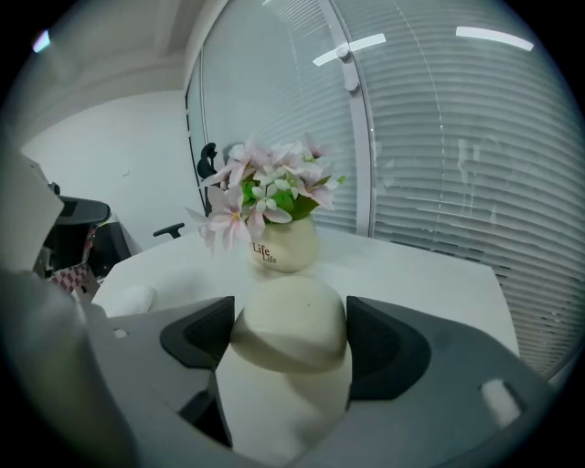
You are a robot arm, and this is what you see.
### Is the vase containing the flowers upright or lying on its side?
Upright

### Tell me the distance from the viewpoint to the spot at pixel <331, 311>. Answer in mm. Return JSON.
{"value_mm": 71}

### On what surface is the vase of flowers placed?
A white table

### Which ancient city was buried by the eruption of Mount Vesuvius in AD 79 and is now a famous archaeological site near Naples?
Pompeii

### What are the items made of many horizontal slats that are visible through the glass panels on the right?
They are window blinds.

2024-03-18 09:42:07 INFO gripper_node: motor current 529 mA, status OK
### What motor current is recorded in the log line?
529 mA

